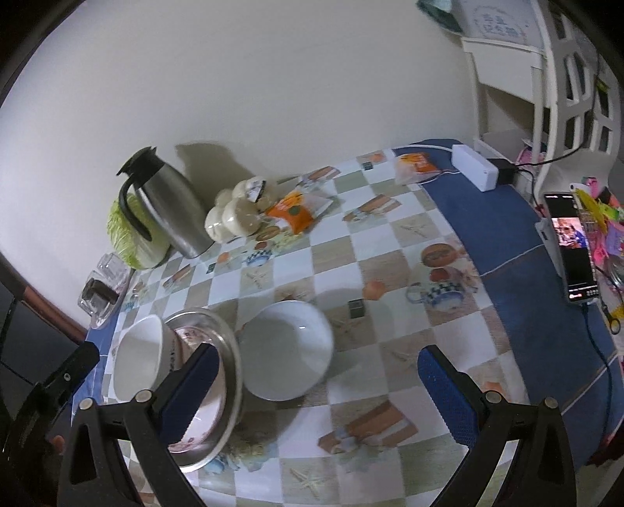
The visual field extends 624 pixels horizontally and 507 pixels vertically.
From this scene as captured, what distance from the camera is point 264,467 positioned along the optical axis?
20.9cm

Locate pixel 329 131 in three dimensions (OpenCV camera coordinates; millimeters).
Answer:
(30, -320, 466)

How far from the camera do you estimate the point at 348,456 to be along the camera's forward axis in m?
0.20

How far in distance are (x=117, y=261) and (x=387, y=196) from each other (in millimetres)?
803

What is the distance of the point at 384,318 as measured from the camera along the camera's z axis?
27.9 cm

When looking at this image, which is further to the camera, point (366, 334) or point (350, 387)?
point (366, 334)

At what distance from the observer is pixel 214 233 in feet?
1.49

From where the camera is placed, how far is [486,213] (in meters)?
0.31

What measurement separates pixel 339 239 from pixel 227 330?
0.22 meters

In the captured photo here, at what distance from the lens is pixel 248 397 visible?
273 mm

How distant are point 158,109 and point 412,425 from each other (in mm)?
716

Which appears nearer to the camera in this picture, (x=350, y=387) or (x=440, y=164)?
(x=350, y=387)

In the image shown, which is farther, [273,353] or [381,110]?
[381,110]

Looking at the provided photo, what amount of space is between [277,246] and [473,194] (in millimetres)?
368

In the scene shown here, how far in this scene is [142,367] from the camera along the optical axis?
0.764 feet

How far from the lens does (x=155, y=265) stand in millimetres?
544

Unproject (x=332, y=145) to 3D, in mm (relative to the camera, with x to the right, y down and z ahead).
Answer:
(38, -296, 490)

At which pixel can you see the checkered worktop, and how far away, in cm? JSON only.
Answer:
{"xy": [390, 249], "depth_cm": 33.3}
